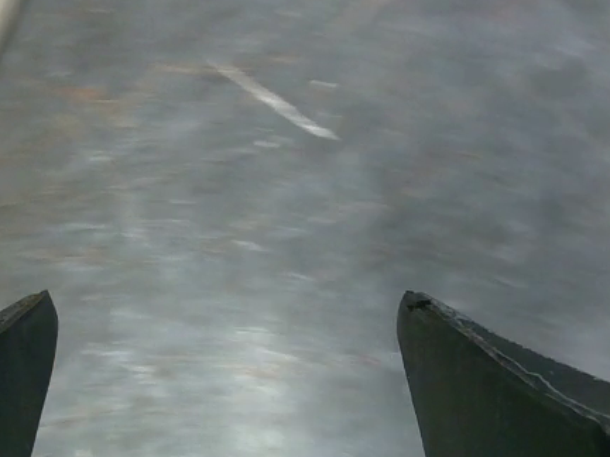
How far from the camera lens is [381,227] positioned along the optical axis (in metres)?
0.251

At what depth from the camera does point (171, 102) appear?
28.8 centimetres

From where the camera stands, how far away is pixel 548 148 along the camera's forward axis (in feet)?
0.777

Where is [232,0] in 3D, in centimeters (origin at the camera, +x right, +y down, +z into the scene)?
(-3.5, -10.7, 28.5)

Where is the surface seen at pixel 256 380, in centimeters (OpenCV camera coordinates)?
(-2.1, 6.5, 25.8)

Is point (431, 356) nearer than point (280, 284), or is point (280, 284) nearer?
point (431, 356)

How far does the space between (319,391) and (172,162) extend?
12.3cm

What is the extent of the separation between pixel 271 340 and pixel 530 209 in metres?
0.113

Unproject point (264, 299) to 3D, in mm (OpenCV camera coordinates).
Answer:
(-18, 31, 262)

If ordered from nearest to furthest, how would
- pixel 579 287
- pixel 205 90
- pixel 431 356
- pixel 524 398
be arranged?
pixel 524 398
pixel 431 356
pixel 579 287
pixel 205 90

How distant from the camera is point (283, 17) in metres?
0.276

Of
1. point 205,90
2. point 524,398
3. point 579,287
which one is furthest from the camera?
point 205,90

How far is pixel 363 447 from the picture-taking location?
0.794ft

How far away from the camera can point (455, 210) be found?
0.244 m

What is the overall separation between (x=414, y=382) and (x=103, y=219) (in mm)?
197

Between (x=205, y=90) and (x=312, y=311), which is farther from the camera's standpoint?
(x=205, y=90)

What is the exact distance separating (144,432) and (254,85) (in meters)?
0.166

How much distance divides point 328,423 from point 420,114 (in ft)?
0.425

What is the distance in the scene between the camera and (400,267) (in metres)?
0.247

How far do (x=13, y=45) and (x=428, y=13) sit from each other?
0.222 m

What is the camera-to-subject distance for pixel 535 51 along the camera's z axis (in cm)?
24.3

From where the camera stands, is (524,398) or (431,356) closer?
(524,398)

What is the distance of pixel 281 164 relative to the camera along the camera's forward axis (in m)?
0.267
